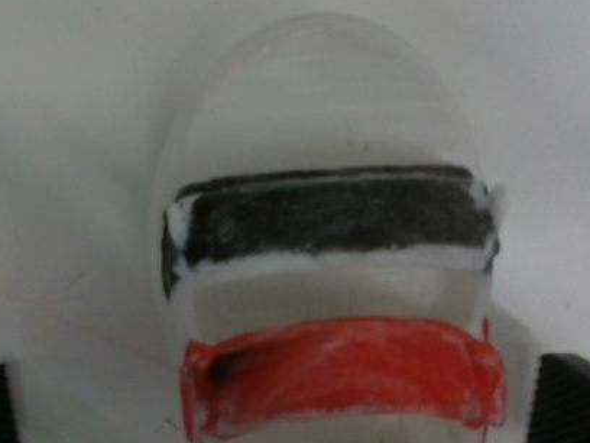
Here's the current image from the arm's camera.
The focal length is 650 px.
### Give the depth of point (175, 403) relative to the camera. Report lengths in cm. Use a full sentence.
Seen from the camera, point (175, 403) lies at a depth of 12.4cm.

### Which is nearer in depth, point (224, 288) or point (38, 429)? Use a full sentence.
In this photo, of point (224, 288) and point (38, 429), the one closer to the camera is point (224, 288).

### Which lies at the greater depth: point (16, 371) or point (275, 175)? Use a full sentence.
Comparing point (275, 175) and point (16, 371), the more distant object is point (16, 371).

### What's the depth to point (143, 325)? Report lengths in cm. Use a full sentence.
Point (143, 325) has a depth from the camera of 12.0cm.

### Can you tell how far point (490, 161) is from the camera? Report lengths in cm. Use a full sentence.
Seen from the camera, point (490, 161) lies at a depth of 12.3cm.

